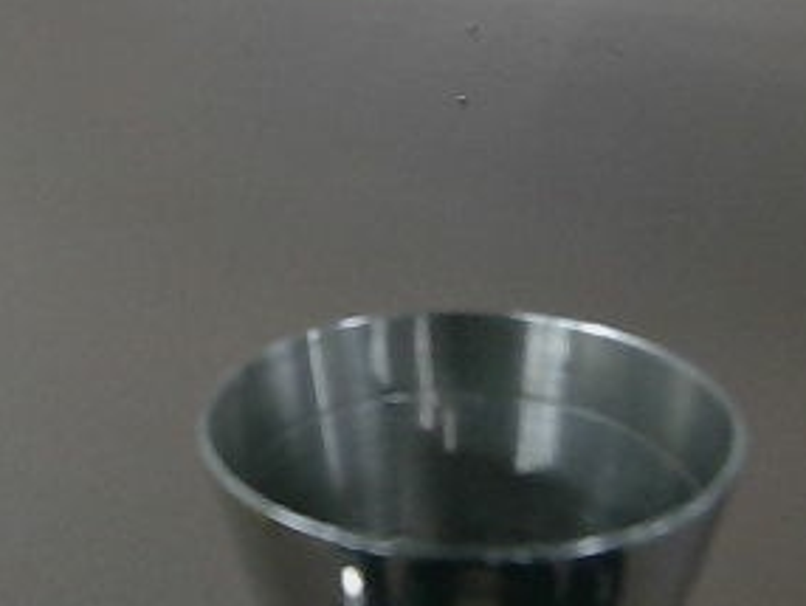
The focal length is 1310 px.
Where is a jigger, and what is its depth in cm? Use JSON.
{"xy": [474, 500], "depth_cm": 14.3}
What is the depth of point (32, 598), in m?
0.339
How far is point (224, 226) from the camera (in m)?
0.467
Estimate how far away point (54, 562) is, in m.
0.349
